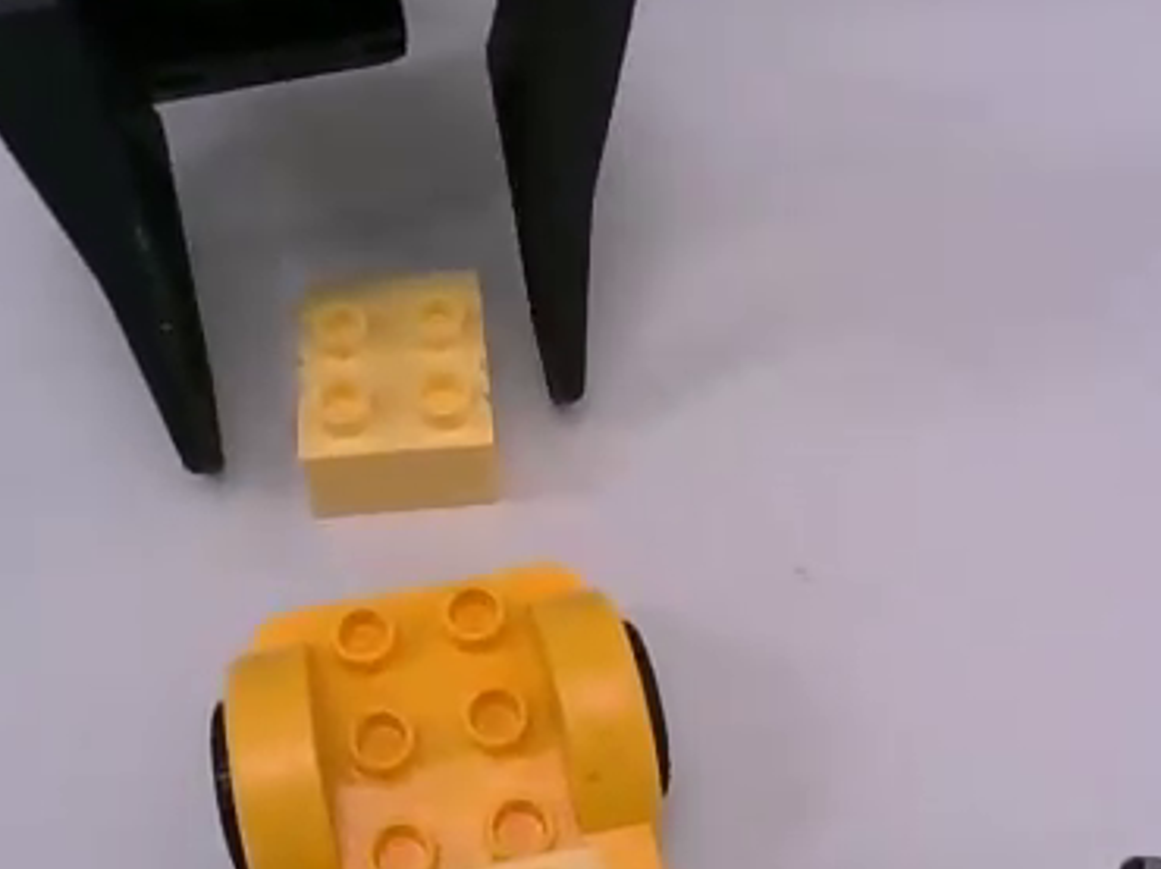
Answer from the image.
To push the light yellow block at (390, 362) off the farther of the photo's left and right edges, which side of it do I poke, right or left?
Left
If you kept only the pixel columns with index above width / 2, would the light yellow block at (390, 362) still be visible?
No
